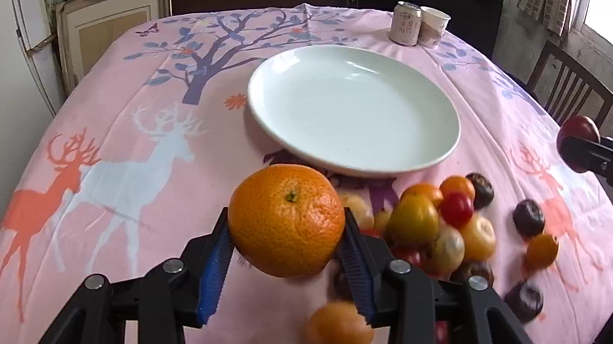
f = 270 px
> Would pulling the dark red tomato at column 457, row 207 to the right bring it closer to the centre of the photo?
No
> At a constant speed, which of the orange at column 285, row 212 or the dark brown fruit at column 482, row 185 would the camera reach later if heading straight for it?
The dark brown fruit
> Assuming the lens faces north, is the dark red tomato at column 457, row 207 east or west of the orange at column 285, row 212?
East
> On a mirror-reversed display of this view, which side of the dark brown fruit at column 482, row 185 would the orange at column 285, row 212 show up on, right or left?
Right
> If the camera pans right, will the dark brown fruit at column 482, row 185 drift toward the middle of the frame?
Yes
